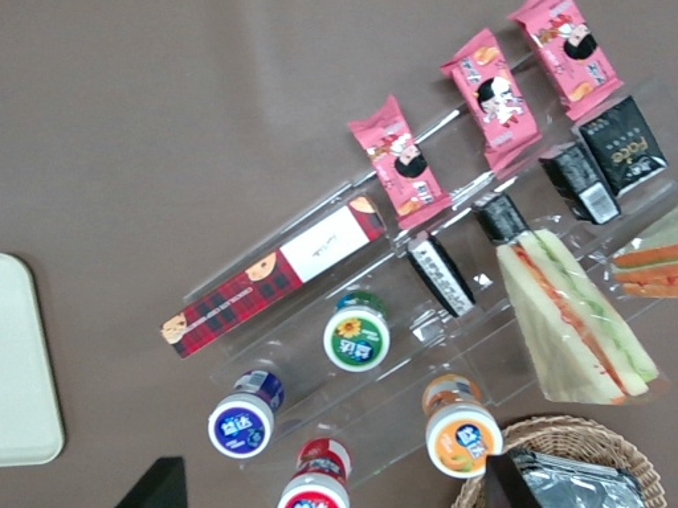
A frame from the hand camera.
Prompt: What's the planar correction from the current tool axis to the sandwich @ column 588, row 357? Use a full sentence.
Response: It's 15.9 cm to the right and 2.3 cm down in the gripper's frame.

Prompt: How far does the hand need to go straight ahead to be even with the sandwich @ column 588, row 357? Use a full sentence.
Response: Along where the gripper points, the separation between its tips and the sandwich @ column 588, row 357 is 19.8 cm.

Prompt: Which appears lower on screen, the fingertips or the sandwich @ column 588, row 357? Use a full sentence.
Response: The fingertips are lower in the picture.

